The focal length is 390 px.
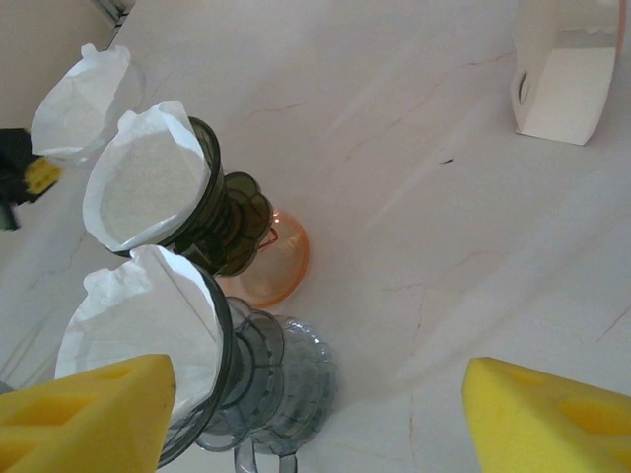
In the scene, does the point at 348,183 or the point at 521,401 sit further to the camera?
the point at 348,183

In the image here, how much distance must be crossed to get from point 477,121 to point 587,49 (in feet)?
0.377

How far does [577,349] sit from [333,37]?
0.437 meters

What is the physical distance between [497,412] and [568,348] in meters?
0.246

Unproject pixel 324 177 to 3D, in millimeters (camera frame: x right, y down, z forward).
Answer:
(12, -63, 414)

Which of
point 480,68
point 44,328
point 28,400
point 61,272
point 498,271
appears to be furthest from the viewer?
point 61,272

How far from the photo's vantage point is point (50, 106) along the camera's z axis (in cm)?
31.3

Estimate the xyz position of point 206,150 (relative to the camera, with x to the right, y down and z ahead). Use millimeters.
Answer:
(-68, -55, 246)

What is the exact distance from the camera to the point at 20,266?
55.5 cm

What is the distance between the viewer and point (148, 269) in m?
0.206

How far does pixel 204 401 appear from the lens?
174 millimetres

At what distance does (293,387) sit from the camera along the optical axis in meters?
0.258

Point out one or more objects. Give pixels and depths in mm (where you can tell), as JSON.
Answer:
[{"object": "white box", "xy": [563, 79], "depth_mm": 349}, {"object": "dark dripper", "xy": [227, 221], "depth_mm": 293}, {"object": "orange saucer", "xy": [280, 260], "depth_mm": 386}, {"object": "grey clear dripper", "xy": [280, 378]}]

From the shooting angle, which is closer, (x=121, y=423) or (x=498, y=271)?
(x=121, y=423)

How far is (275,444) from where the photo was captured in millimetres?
277

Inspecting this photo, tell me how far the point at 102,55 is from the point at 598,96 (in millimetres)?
413

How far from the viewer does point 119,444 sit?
0.070 metres

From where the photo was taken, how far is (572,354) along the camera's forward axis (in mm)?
270
